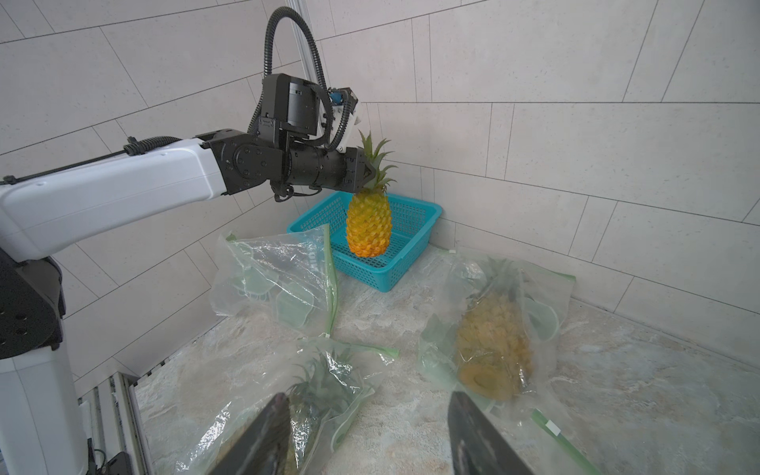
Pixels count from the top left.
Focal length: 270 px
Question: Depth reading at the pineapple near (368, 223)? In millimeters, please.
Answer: 533

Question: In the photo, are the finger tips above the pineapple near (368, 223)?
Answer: no

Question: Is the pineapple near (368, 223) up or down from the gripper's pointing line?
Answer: down

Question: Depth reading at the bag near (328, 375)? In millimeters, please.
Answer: 443

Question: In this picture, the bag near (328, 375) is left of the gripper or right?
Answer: left

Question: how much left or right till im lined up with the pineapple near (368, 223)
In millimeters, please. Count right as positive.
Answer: -5

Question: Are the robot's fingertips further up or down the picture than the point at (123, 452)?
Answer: up

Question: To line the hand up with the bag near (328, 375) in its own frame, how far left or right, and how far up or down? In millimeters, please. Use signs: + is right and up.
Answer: [-69, -280]

